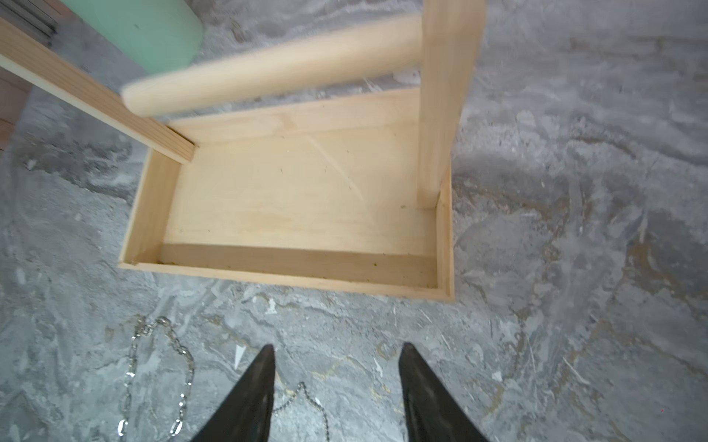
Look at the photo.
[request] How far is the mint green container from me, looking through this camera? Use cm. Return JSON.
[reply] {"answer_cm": 30.9}
